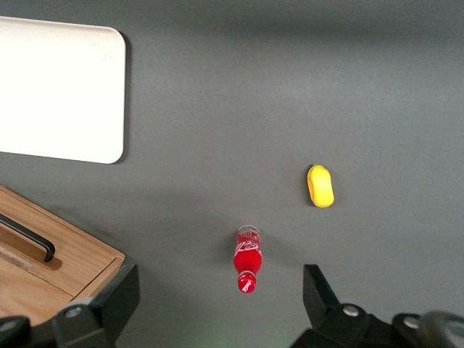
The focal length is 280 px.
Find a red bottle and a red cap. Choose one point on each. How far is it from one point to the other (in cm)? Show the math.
Red bottle: pixel (247, 257), depth ≈ 48.2 cm
Red cap: pixel (247, 278), depth ≈ 43.1 cm
Difference across the image ≈ 1.9 cm
Depth difference = 48.2 − 43.1 = 5.1 cm
Distance = √(difference across the image² + depth difference²) = √(1.9² + 5.1²) = 5.4 cm
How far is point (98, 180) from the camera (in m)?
0.603
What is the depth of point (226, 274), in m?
0.631
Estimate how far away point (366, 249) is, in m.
0.604
